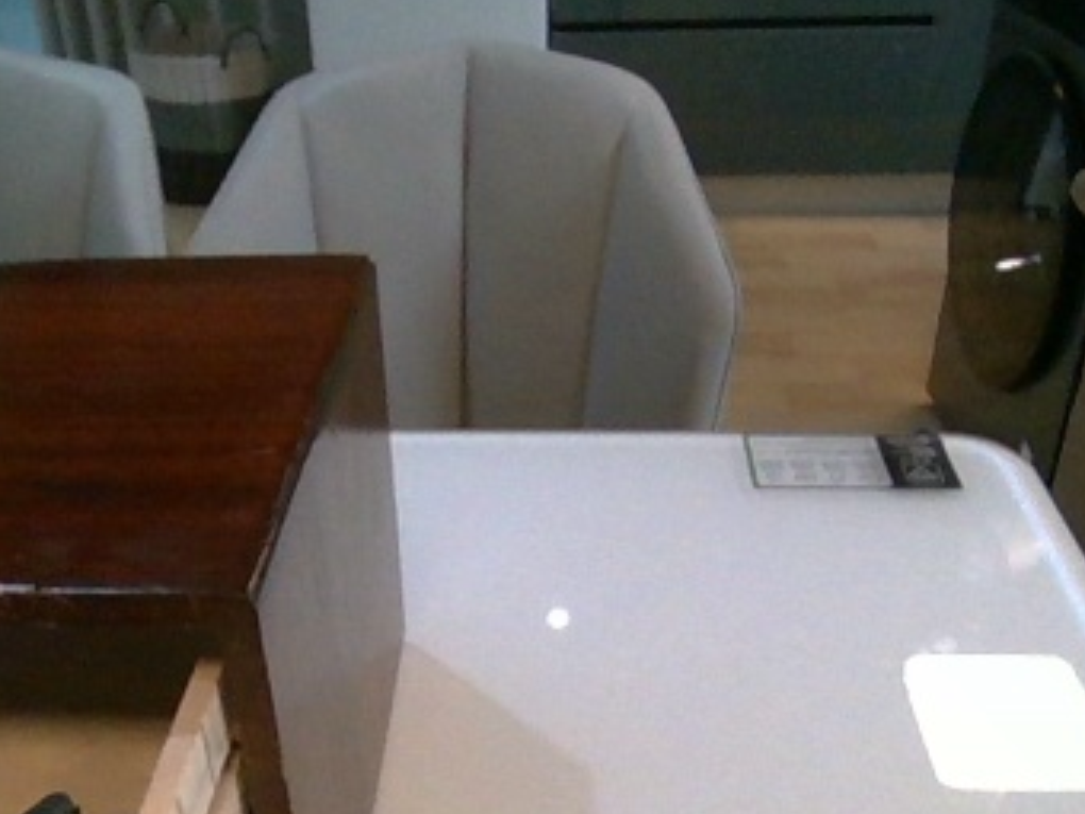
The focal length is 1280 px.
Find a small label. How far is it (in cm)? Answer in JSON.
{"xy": [872, 461], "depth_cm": 84.8}
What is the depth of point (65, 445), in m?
0.419
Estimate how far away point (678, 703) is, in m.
0.651
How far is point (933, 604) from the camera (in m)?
0.721
